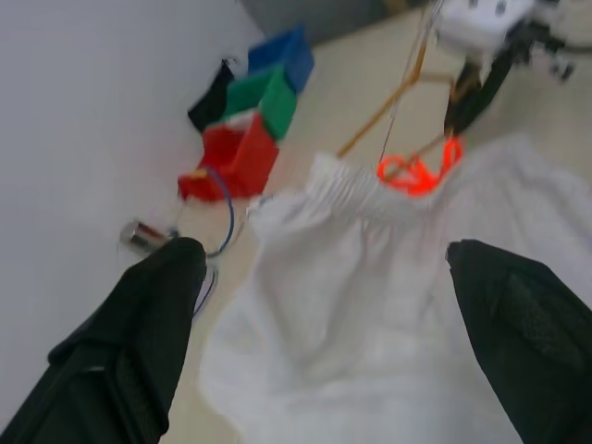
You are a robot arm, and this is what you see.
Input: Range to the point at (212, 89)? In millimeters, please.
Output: About 743 millimeters.
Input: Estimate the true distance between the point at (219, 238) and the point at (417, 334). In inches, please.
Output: About 14.5 inches, straight-line.
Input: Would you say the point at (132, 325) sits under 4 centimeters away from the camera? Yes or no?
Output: No.
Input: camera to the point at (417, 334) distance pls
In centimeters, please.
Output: About 30.9 centimeters.
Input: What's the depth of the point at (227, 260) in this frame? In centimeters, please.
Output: It's 54.4 centimeters away.
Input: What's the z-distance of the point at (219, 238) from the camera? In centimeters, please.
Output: The camera is 58.9 centimeters from the point at (219, 238).
